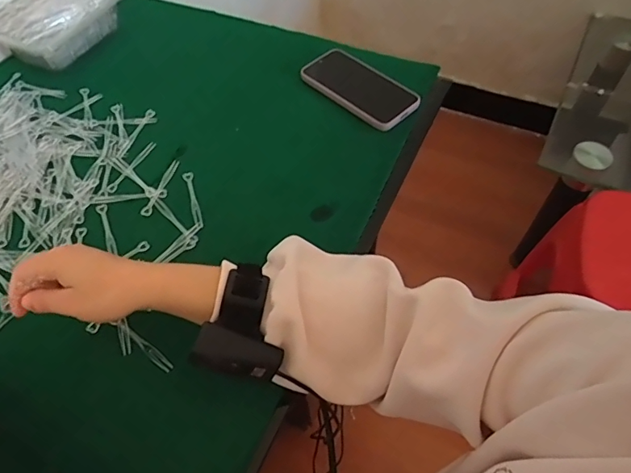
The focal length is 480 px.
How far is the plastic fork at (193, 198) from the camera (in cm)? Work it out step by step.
Edges: (188, 172), (197, 232)
Actual size across the view ≈ 7.0 cm
Size in pixels = √((197 - 188)² + (232 - 172)²) = 61 px
Depth = focal length × actual size / size in pixels = 480 × 7.0 / 61 = 55.1 cm
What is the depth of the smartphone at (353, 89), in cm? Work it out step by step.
Edges: (311, 61), (406, 117)
Actual size across the view ≈ 14.8 cm
Size in pixels = √((406 - 311)² + (117 - 61)²) = 110 px
Depth = focal length × actual size / size in pixels = 480 × 14.8 / 110 = 64.6 cm
